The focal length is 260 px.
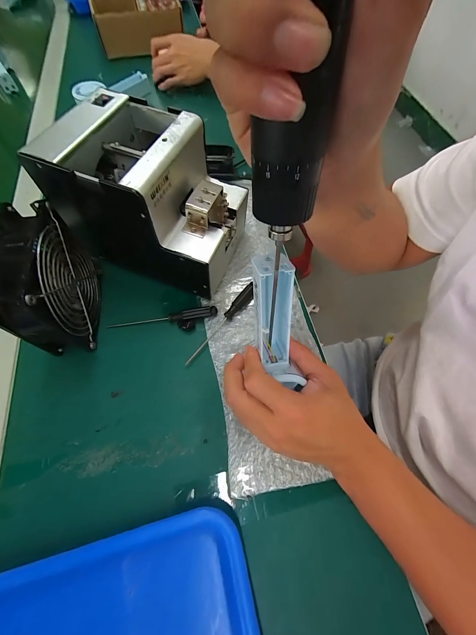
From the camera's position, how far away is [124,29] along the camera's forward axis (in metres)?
0.588

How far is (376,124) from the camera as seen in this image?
0.367 feet

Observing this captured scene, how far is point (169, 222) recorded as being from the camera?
28.2 centimetres

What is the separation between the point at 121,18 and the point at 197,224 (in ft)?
2.164

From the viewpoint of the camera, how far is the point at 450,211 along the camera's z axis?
0.235m

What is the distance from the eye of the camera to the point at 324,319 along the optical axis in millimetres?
1291

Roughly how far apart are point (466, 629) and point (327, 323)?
3.805ft

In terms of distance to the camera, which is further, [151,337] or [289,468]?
[151,337]

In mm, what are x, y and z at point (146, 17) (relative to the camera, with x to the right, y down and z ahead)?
(-202, -660, 569)

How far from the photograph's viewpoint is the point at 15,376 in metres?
0.281

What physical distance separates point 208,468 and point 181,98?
2.209 ft

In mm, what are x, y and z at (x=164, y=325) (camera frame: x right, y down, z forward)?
(-90, 10, 318)

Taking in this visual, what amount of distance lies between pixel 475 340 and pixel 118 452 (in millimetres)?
366

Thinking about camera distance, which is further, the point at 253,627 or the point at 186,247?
the point at 186,247

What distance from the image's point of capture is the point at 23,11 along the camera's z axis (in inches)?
32.56

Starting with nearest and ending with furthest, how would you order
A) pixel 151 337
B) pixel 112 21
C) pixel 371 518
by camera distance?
pixel 371 518 → pixel 151 337 → pixel 112 21

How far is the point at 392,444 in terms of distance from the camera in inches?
13.36

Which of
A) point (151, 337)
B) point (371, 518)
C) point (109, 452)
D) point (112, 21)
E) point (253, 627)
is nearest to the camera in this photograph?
point (253, 627)

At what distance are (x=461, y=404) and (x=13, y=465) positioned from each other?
0.440 meters

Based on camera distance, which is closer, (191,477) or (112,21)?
(191,477)

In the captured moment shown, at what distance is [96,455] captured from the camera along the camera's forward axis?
253 millimetres

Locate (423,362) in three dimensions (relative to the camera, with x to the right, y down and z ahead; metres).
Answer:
(0.214, 0.052, 0.298)

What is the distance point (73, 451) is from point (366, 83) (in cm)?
34.2
